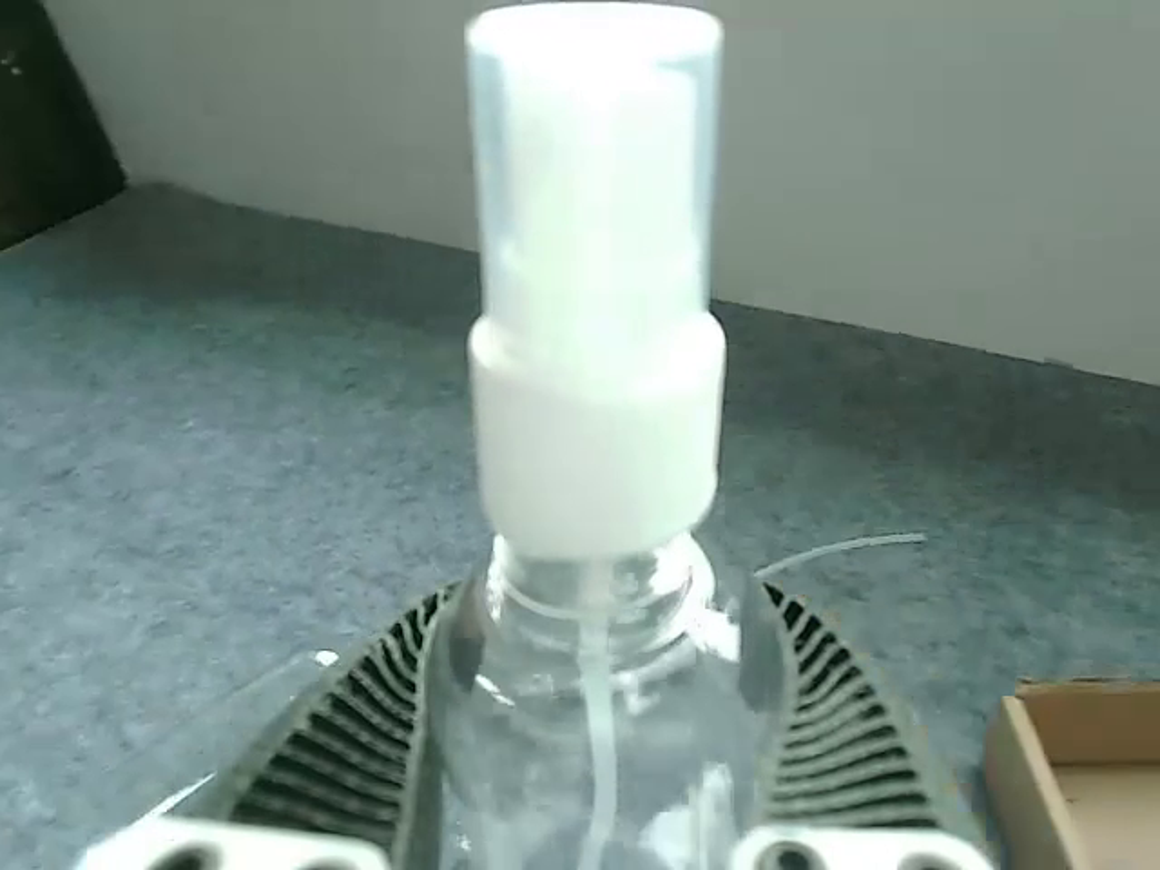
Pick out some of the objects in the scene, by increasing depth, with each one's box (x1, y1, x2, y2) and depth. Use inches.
1. brown cardboard box: [984, 680, 1160, 870]; 10.5 in
2. clear plastic object: [67, 649, 339, 837]; 11.3 in

